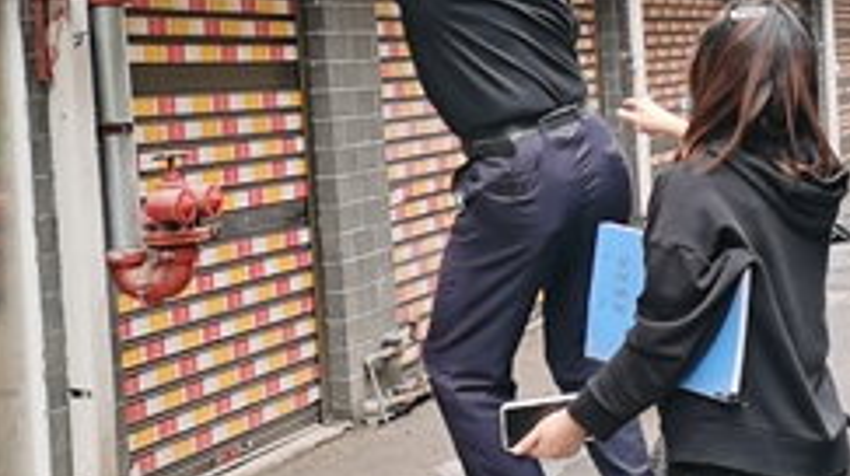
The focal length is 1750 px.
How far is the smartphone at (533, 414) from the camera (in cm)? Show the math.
Edge pixels: (505, 448), (572, 395)
Actual size across the line of sight ≈ 14.2 cm
Apparent size = √((572 − 505)² + (448 − 395)²) = 85 px
Distance from the camera = focal length × actual size / apparent size = 1750 × 14.2 / 85 = 292.4 cm
